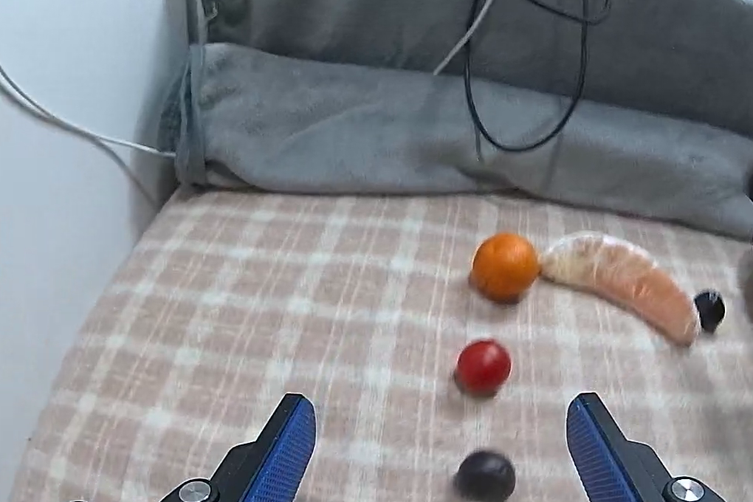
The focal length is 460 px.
1. What width must the gripper clear to close on the mandarin orange in millimeters? Just the number.
36
2. How much is the width of the red cherry tomato in millimeters? Just the number.
25
3. Depth check: which is nearer the camera, the small dark round plum or the soft checked blanket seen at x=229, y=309?
small dark round plum
4. Which one is farther, camera-wise: the red cherry tomato or the mandarin orange?
mandarin orange
